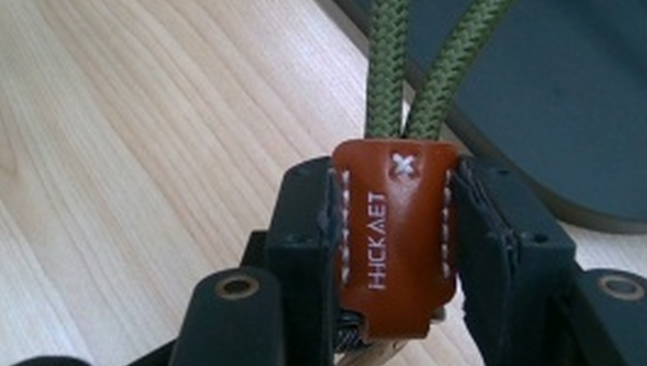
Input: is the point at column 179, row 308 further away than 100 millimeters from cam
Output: yep
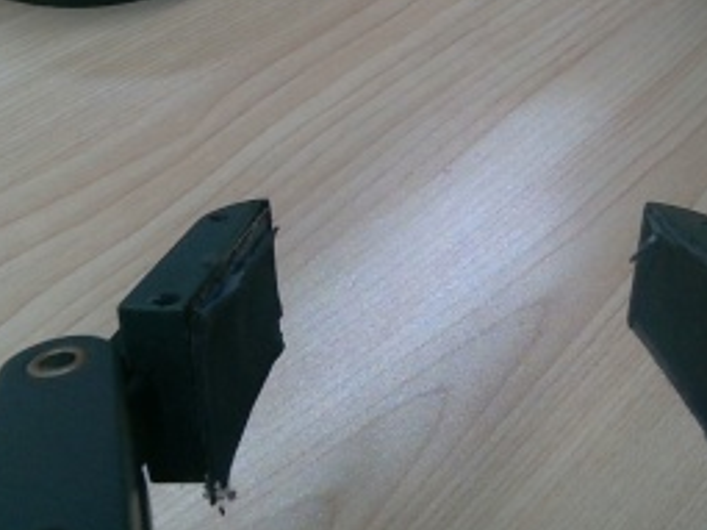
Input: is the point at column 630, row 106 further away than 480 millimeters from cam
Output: nope
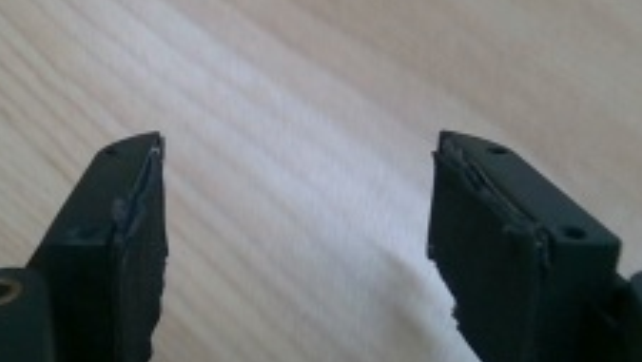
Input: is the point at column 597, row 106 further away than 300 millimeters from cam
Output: nope
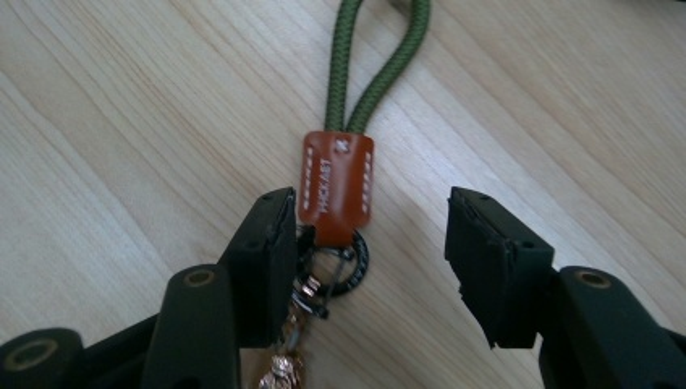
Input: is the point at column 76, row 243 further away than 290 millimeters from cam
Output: nope
